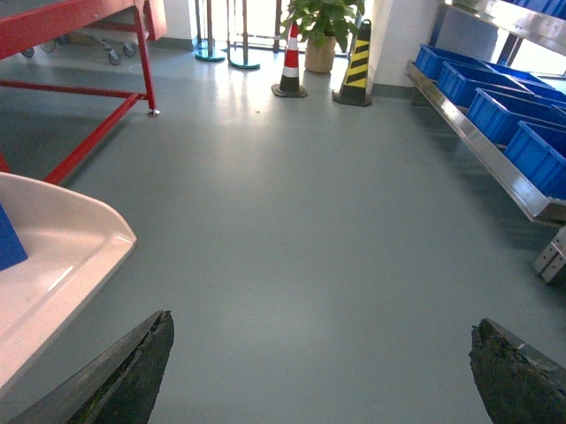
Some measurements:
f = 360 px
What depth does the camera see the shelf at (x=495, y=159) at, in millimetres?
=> 1775 millimetres.
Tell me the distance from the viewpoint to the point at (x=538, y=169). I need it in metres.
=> 1.535 metres.
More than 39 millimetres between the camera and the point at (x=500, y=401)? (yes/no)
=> Yes.
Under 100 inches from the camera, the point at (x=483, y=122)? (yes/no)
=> Yes.
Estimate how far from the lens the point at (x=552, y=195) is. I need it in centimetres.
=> 150.4 centimetres.
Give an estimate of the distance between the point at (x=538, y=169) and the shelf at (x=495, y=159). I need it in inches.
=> 10.2 inches.
